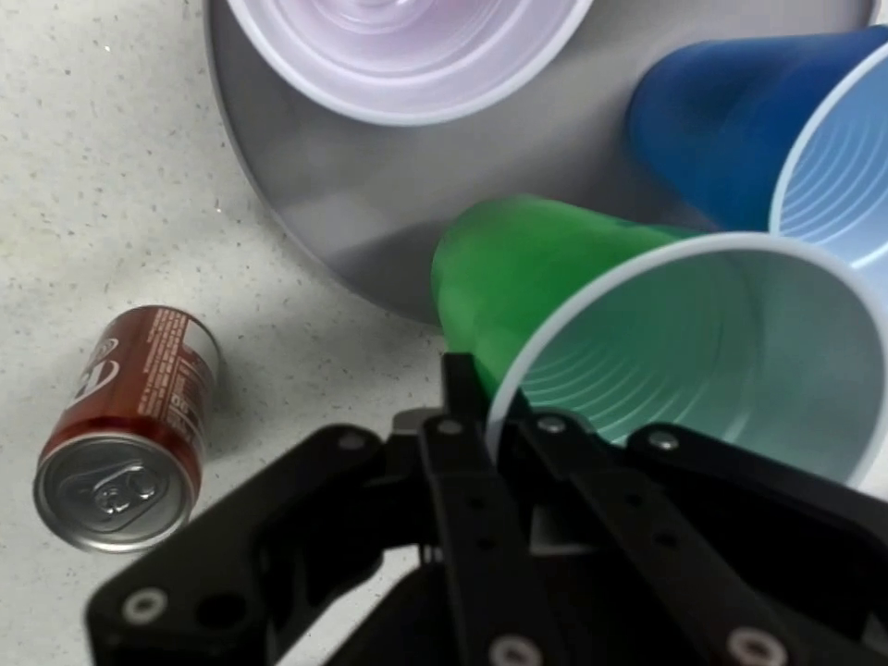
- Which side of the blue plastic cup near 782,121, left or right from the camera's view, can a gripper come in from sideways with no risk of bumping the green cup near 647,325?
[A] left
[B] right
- [B]
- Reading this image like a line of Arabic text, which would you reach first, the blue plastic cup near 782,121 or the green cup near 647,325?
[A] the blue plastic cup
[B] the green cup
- [A]
